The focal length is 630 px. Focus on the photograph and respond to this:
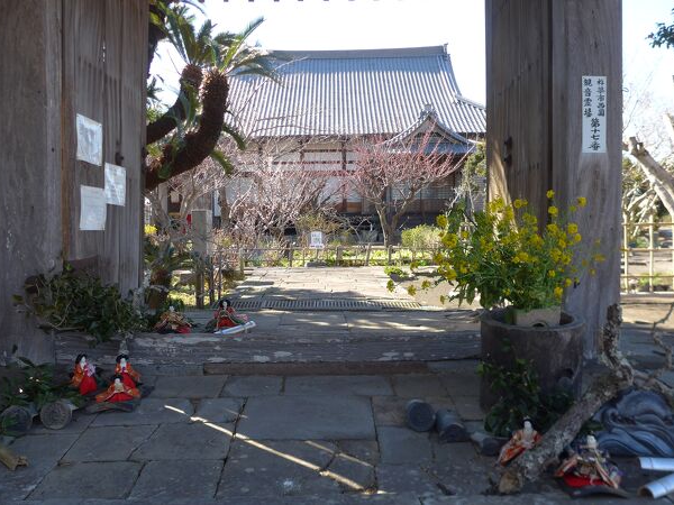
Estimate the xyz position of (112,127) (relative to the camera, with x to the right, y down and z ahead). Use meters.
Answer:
(-1.78, -0.99, 4.98)

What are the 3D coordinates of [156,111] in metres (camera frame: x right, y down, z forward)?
(-3.14, -2.45, 10.92)

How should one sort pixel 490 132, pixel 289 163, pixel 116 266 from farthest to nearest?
pixel 289 163
pixel 490 132
pixel 116 266

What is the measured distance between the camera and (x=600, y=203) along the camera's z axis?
174 inches

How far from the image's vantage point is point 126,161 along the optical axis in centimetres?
529

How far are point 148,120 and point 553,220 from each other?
7.43m

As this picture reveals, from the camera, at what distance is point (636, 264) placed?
49.2 ft

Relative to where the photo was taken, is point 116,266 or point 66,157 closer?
point 66,157

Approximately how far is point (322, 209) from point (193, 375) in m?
12.7

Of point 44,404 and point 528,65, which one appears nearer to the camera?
point 44,404

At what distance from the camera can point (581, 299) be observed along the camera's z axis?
176 inches

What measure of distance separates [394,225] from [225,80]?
34.2 ft

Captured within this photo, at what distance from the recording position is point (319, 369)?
473 centimetres

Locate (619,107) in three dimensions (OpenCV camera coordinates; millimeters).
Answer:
(1967, -1013, 4379)

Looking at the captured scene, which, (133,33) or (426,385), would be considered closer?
(426,385)

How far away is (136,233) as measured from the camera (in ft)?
18.1

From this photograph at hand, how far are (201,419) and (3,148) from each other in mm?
2133

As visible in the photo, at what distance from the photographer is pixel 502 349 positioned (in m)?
3.64

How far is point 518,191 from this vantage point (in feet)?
18.2

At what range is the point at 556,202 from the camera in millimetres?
4534

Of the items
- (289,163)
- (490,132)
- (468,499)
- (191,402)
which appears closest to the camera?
(468,499)

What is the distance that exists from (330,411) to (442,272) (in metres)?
1.13

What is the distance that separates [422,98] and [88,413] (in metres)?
24.7
